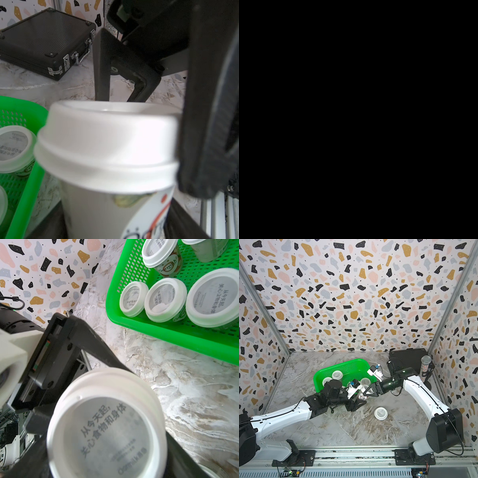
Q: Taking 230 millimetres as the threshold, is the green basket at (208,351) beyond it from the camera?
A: No
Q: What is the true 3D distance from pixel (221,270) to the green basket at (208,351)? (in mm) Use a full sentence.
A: The segment joining pixel (221,270) and the green basket at (208,351) has a length of 103 millimetres.
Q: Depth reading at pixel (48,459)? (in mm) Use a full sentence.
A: Along the camera's viewing axis, pixel (48,459) is 74 millimetres out.
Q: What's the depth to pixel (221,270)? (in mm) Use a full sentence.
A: The distance from the camera to pixel (221,270) comes out to 188 millimetres.
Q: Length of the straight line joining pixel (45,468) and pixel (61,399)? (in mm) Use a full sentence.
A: The vector from pixel (45,468) to pixel (61,399) has a length of 36 millimetres.
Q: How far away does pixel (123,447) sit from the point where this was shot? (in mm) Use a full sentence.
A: The camera is separated from pixel (123,447) by 76 millimetres.
